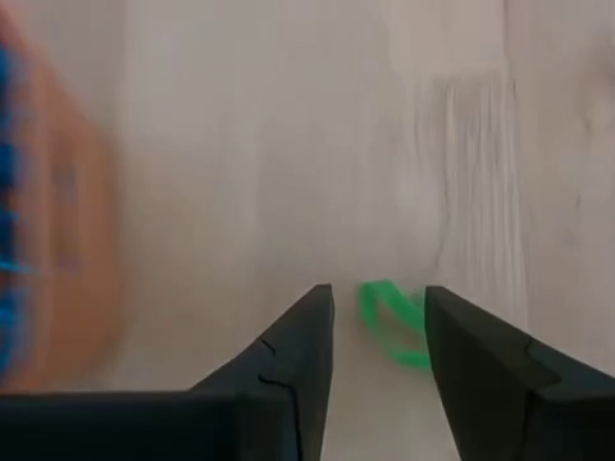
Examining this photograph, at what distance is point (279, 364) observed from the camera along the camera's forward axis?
66mm

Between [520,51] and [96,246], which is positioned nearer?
[96,246]

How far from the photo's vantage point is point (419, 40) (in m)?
0.157

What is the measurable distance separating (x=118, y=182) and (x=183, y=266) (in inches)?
1.43

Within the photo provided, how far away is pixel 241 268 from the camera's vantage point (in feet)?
0.467

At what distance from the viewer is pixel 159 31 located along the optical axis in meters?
0.154

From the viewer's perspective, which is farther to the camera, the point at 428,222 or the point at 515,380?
the point at 428,222

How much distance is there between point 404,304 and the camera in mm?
141

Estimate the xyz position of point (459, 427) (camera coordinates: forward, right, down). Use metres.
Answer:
(0.083, 0.031, 0.040)

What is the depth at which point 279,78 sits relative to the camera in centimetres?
15.3

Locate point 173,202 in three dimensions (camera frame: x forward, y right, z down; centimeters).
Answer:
(14.5, -4.5, -0.9)

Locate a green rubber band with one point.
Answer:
(391, 322)

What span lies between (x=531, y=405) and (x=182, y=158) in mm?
127

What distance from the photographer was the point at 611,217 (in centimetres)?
14.9

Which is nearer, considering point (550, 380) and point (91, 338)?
point (550, 380)

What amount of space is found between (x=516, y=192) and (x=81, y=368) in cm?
15.9

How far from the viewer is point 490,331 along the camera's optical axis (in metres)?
0.078

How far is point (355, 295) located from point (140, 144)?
9.0 cm
